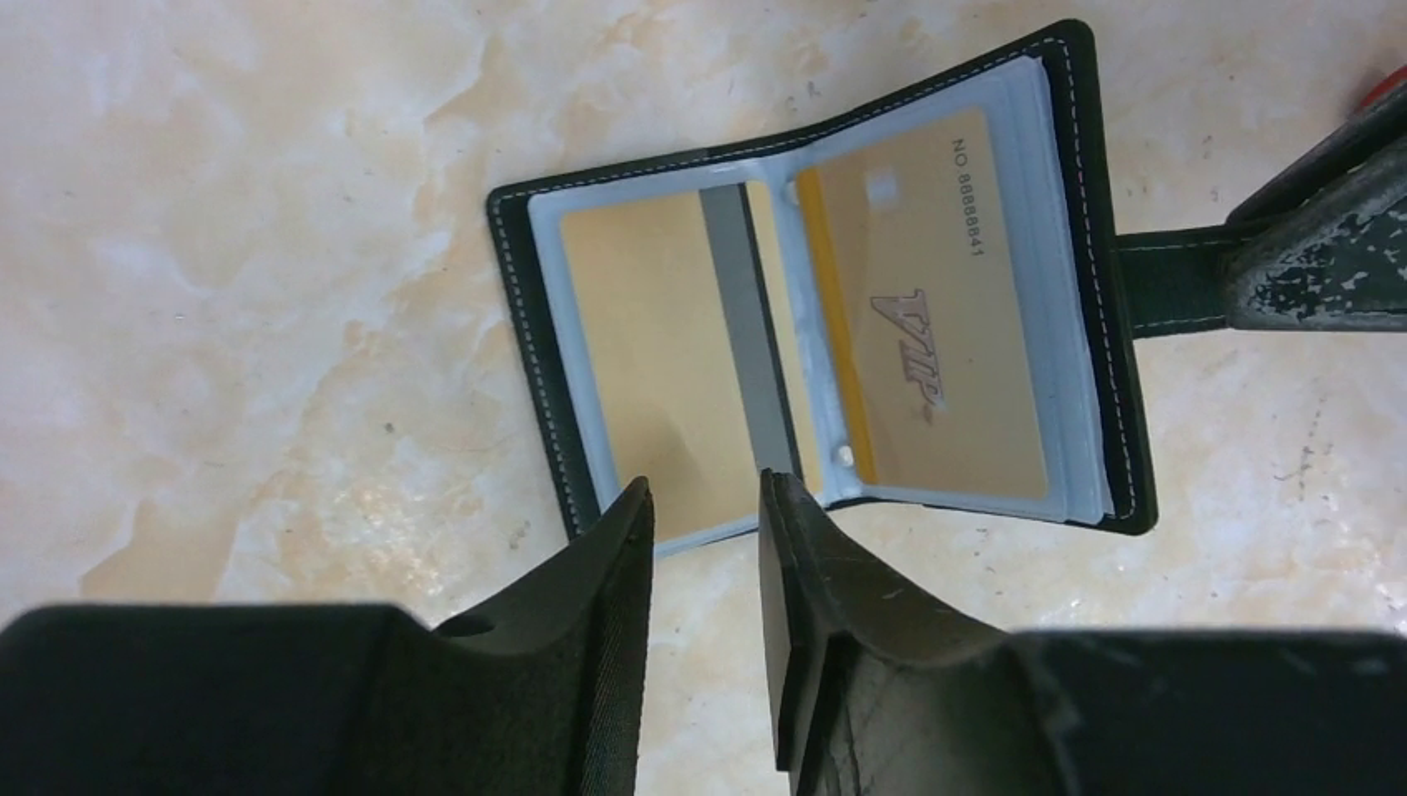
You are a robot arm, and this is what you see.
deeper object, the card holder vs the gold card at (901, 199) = the card holder
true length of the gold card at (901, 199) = 84 millimetres
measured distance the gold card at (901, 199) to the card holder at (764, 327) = 50 millimetres
